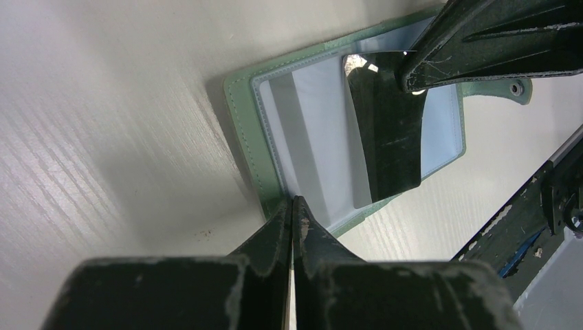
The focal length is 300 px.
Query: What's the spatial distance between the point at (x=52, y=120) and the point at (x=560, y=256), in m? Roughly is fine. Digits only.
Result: 0.48
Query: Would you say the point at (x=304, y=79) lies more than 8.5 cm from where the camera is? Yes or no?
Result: yes
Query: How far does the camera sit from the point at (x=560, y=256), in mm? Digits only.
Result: 347
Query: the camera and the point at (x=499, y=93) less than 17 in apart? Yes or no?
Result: yes
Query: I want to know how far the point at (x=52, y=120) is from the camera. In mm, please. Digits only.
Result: 103
